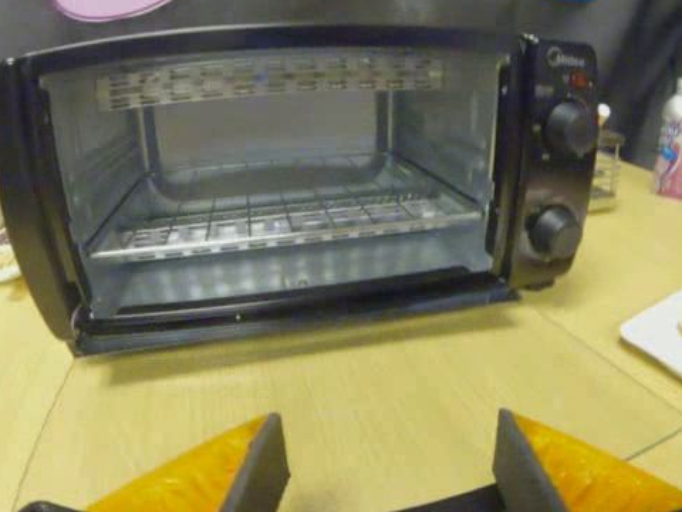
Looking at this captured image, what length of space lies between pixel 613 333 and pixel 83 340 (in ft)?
1.120

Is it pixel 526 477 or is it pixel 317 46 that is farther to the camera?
pixel 317 46

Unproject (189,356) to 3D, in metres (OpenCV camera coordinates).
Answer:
(-0.095, 0.071, 0.273)

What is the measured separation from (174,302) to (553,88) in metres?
0.273

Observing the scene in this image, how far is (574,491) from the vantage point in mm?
85

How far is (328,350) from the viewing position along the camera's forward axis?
283 mm

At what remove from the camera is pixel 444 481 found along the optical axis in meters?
0.180

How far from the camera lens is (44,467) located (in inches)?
6.92

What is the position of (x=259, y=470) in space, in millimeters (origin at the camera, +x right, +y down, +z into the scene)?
(-24, 68, 115)

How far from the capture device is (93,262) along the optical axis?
251 millimetres

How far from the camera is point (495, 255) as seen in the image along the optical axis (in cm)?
30.3

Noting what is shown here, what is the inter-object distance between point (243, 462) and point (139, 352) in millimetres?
190

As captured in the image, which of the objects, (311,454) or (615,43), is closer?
(311,454)

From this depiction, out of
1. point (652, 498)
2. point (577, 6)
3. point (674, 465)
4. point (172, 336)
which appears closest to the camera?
point (652, 498)

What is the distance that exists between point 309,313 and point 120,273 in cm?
12.7

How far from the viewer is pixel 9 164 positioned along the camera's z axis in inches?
7.37

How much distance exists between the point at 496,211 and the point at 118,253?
0.238 metres

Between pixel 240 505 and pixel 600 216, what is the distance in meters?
0.536

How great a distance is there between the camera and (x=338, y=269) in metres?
0.303

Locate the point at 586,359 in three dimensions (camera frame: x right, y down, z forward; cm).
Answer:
(15.1, 7.5, 25.6)

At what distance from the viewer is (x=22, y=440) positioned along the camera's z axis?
19.1 cm

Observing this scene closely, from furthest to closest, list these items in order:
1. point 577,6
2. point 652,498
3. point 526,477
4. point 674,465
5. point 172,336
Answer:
point 577,6
point 172,336
point 674,465
point 526,477
point 652,498

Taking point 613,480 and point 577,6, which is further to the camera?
point 577,6
